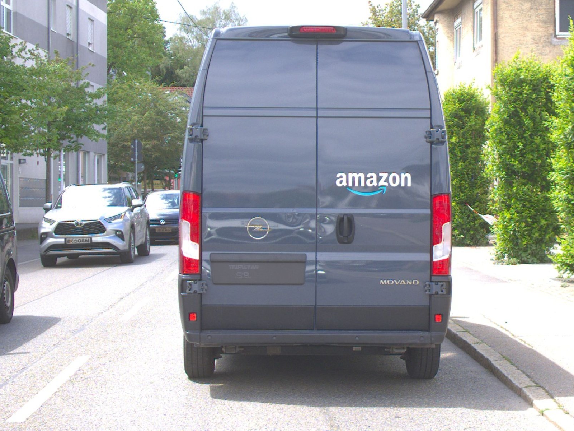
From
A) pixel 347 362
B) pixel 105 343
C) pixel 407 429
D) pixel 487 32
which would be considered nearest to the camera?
pixel 407 429

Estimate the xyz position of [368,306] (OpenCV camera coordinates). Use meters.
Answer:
(0.58, 0.64, 8.72)

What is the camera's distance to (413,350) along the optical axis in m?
8.64

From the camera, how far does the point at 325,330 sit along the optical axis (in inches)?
344

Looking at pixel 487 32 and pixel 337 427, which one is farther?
pixel 487 32

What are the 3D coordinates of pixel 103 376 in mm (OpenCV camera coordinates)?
(-1503, 1309, 10076)

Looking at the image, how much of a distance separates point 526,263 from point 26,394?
1390 centimetres

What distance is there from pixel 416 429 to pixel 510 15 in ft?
96.0

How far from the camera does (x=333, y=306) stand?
8.70m

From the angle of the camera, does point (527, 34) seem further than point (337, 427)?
Yes

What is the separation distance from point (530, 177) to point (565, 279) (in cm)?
386

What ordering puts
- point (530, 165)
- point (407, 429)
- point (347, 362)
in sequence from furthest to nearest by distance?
point (530, 165)
point (347, 362)
point (407, 429)

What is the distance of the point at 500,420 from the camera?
329 inches

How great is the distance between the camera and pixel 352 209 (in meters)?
8.66

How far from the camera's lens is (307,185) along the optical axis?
8678 mm

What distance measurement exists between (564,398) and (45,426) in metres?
3.62

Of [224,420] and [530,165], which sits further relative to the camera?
[530,165]

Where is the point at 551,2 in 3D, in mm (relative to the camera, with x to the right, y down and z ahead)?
(7750, -6175, 35861)

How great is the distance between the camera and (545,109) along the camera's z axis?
71.2 ft

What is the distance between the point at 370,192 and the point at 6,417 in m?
2.92

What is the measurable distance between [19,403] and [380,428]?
2637 mm

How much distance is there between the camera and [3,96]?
3267 cm

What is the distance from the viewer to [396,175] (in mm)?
8718
